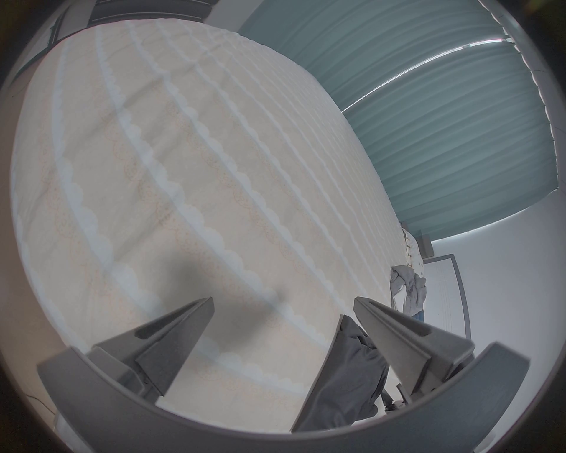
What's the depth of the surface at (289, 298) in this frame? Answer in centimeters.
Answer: Looks like 17.6 cm.
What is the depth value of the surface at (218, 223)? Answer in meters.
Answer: 0.146 m.
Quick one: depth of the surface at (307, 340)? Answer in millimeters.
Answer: I'd estimate 175 mm.
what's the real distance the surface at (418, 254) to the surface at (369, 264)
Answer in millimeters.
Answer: Roughly 1068 mm.
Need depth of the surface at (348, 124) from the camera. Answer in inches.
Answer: About 37.3 in from the camera.
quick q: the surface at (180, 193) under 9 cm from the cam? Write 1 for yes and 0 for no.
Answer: 0
